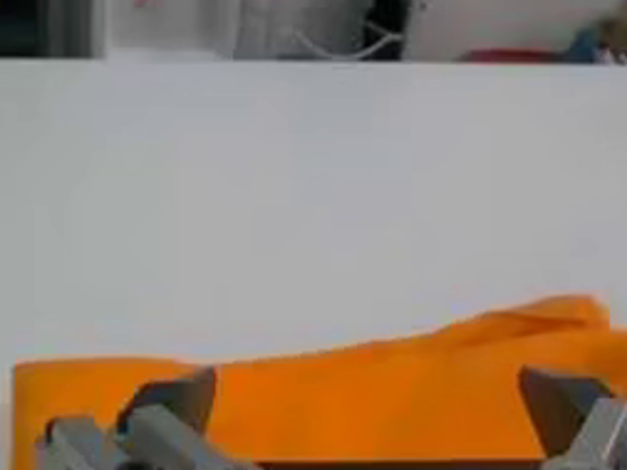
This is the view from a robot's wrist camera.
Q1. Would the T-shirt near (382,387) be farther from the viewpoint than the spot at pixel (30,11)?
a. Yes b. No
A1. b.

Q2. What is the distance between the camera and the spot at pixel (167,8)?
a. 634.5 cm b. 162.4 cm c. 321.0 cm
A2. b.

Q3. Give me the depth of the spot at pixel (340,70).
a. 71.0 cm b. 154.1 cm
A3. a.

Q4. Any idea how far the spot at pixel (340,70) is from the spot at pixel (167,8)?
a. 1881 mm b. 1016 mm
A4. b.

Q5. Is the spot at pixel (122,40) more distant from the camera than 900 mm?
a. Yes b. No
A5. a.

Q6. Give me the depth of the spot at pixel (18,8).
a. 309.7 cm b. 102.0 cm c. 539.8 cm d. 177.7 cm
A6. d.

